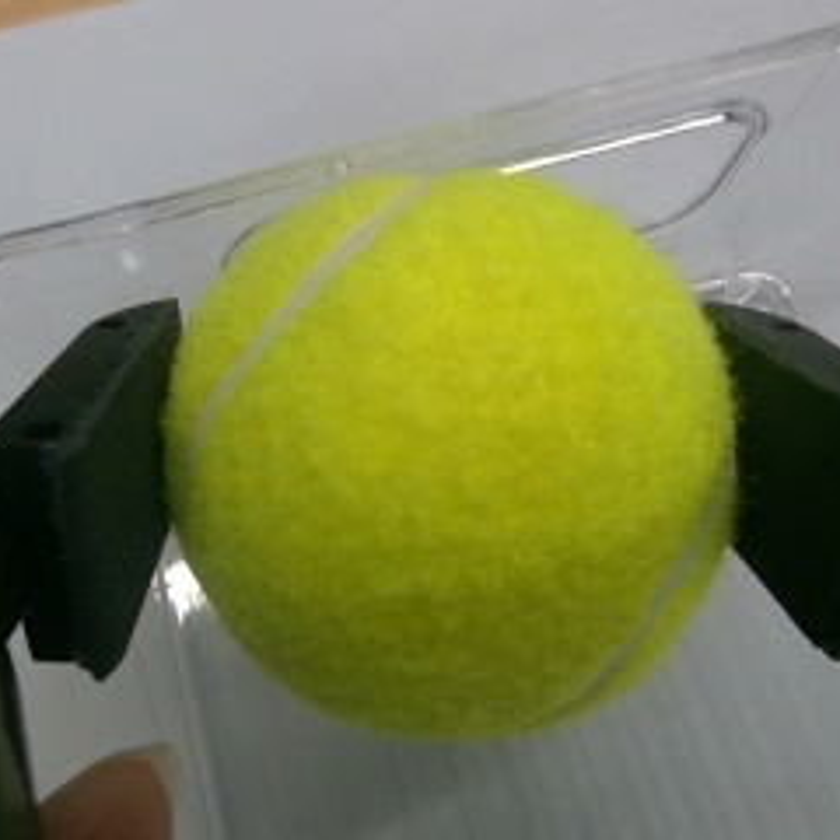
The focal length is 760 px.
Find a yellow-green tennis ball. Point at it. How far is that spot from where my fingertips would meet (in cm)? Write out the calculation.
Where the fingertips would meet: pixel (422, 387), depth ≈ 10.8 cm
Yellow-green tennis ball: pixel (453, 404), depth ≈ 7.6 cm
Forward = object depth − fingertip depth = 7.6 − 10.8 = -3.2 cm
Right of the fingertips ≈ 0.2 cm
Down from the fingertips ≈ 0.3 cm
Distance = √(forward² + right² + down²) = √((-3.2)² + 0.2² + 0.3²) = 3.2 cm
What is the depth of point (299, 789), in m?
0.134
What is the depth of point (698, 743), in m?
0.138
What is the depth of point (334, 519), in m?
0.079
